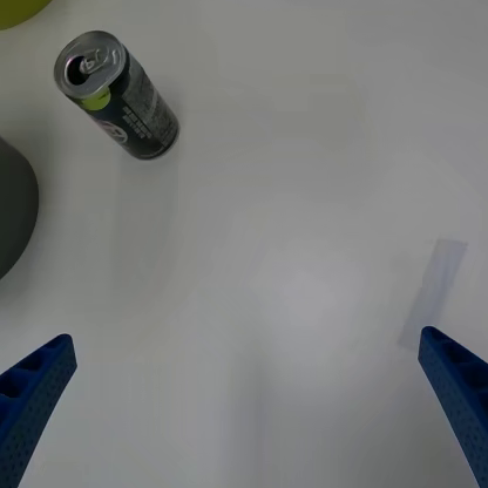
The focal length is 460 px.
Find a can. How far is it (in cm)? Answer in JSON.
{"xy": [103, 78], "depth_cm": 30.2}
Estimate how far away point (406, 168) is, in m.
0.349
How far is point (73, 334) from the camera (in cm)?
36.6
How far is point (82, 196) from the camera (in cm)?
40.1
